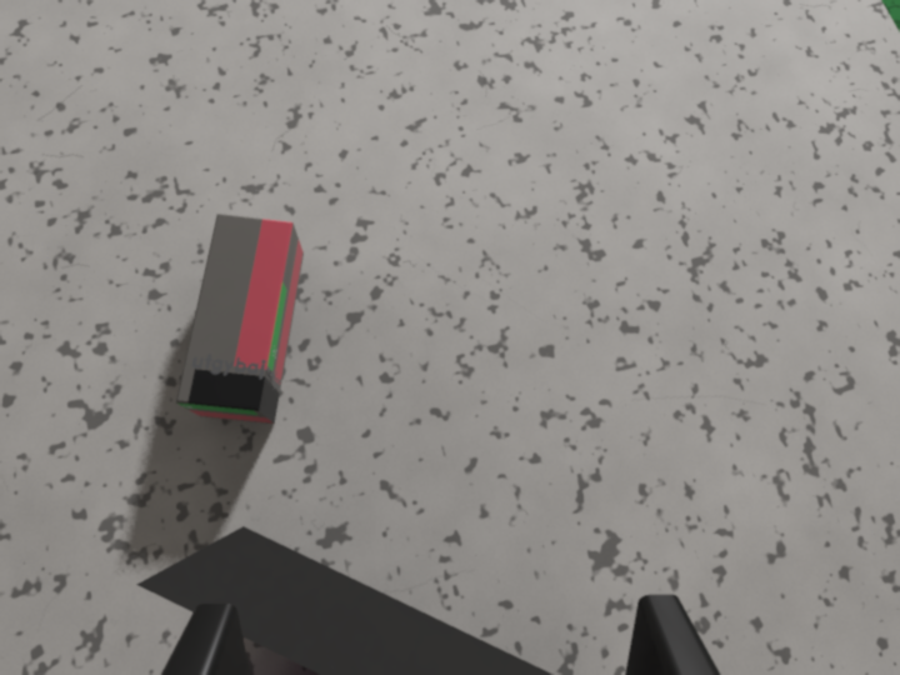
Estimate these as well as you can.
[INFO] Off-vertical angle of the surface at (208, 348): 90°
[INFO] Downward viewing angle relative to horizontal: 73°
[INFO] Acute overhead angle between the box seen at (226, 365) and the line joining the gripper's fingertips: 84°
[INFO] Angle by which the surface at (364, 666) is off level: 79°
